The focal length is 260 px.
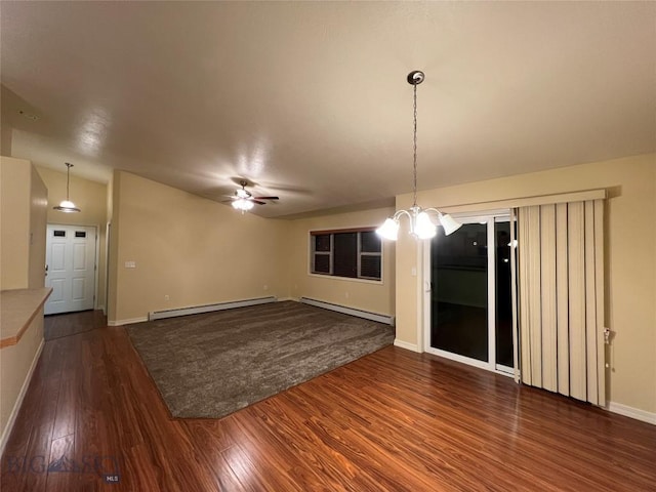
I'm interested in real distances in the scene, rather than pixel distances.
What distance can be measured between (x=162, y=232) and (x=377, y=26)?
5.73 metres

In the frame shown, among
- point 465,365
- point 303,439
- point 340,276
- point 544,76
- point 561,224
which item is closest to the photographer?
point 544,76

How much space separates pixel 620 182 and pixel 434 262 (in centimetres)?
210

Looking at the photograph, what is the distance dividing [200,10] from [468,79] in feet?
5.97

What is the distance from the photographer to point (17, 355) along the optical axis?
8.04 feet

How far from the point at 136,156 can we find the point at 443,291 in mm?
5396

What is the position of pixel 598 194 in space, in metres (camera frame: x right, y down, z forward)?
(2.66, -0.51, 2.51)

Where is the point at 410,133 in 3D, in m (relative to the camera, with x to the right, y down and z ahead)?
(0.83, -1.13, 2.56)

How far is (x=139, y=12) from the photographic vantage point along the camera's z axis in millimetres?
1621

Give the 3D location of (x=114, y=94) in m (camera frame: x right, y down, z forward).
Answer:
(-2.14, -1.51, 2.55)

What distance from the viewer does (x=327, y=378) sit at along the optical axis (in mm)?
3068

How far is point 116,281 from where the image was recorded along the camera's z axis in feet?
16.3

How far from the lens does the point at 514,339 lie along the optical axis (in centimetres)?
312

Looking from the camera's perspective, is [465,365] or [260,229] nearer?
[465,365]

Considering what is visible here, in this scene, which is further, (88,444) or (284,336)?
(284,336)

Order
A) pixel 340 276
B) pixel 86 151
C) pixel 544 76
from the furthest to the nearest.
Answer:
pixel 340 276 > pixel 86 151 > pixel 544 76

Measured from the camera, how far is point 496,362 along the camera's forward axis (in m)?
3.31

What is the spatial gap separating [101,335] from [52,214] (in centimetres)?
342

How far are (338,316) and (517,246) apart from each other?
3.99m

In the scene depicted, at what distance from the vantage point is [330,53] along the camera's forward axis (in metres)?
1.76

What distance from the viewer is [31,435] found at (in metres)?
2.05

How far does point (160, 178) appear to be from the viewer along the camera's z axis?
523cm

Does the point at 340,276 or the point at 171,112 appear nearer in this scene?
the point at 171,112
